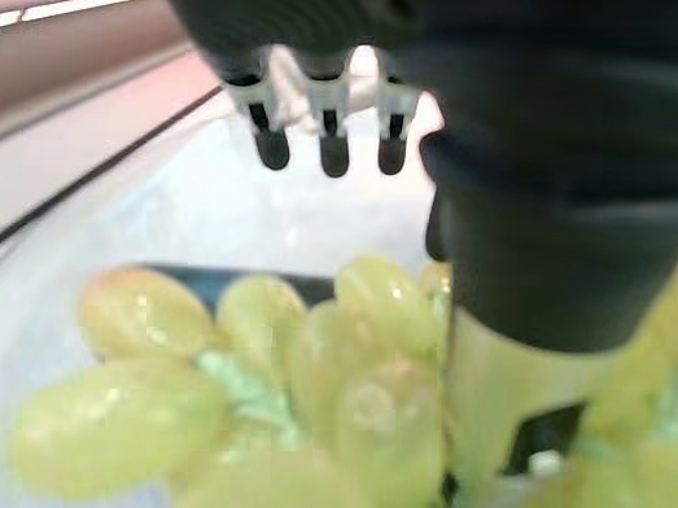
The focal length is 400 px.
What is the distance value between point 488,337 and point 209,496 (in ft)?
0.28

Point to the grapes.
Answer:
(262, 388)

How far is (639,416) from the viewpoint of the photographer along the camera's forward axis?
0.12 m

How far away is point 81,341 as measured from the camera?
0.658 feet

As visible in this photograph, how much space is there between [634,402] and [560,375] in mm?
71

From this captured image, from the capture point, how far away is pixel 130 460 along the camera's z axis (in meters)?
0.12

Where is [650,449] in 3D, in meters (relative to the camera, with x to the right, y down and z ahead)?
(0.090, 0.056, 0.110)

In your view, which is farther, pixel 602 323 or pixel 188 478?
pixel 188 478

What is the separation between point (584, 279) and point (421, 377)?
0.06 m

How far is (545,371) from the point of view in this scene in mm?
74

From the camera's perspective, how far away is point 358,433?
105 millimetres

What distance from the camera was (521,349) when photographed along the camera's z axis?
73mm

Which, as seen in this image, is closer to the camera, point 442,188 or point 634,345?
point 442,188

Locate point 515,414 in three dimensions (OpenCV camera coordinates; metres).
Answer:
(0.037, 0.034, 0.083)

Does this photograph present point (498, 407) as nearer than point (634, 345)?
Yes

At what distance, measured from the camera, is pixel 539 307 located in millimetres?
64

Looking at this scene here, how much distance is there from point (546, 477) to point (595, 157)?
9.2 centimetres

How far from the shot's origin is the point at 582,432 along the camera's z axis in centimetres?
11.8
